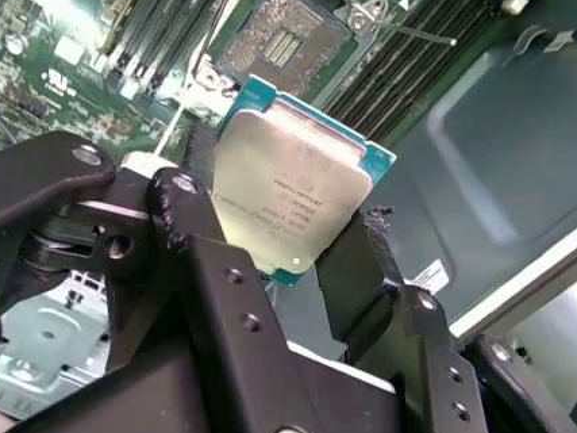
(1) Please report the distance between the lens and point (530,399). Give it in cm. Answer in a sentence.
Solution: The camera sees point (530,399) at a depth of 10.4 centimetres.
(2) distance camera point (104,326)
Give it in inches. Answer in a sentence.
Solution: From the lens, point (104,326) is about 11.4 inches away.
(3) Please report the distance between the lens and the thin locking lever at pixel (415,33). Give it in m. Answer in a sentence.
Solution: In this image, the depth of the thin locking lever at pixel (415,33) is roughly 0.291 metres.
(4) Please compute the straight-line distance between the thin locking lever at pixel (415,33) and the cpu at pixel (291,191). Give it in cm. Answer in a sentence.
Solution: The real-world distance between the thin locking lever at pixel (415,33) and the cpu at pixel (291,191) is approximately 18.4 centimetres.
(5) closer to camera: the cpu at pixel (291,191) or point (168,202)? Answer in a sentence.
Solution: In the depth comparison of the cpu at pixel (291,191) and point (168,202), the closer one is point (168,202).
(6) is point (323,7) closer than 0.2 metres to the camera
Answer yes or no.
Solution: no
